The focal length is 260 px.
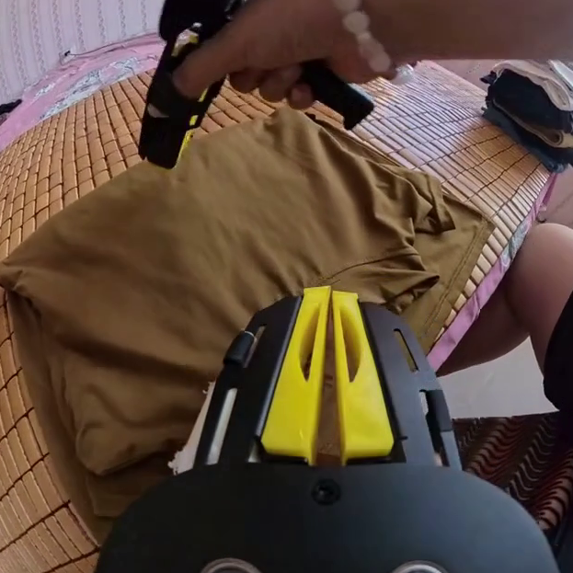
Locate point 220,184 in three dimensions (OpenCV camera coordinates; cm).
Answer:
(-8.7, -12.8, 31.4)

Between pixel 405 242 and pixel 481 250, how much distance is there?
0.13m

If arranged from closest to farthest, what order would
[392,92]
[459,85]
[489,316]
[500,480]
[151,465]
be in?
[151,465], [500,480], [489,316], [392,92], [459,85]

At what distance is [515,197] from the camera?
1.200ft

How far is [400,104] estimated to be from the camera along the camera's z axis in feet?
1.64

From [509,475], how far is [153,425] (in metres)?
0.49

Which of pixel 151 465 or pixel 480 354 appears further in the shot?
pixel 480 354

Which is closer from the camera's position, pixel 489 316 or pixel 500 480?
pixel 500 480

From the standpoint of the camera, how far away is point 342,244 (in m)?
0.28

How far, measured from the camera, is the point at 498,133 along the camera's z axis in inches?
20.46

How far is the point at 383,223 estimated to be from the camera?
280 mm

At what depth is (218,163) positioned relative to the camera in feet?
1.10

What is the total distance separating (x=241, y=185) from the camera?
313 mm

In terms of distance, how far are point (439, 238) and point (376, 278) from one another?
0.381ft

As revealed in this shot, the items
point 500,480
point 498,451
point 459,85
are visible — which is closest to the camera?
point 500,480

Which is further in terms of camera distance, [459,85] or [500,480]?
[459,85]

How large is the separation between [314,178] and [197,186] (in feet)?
0.50

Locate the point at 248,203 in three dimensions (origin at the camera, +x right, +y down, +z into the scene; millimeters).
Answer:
(-46, -97, 299)

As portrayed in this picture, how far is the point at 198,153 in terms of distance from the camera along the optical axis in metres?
0.35

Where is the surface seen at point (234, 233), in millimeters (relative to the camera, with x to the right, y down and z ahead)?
(-57, -57, 278)

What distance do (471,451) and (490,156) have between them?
66.5cm

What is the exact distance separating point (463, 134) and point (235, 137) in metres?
0.53

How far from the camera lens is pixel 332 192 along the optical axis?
0.31 metres
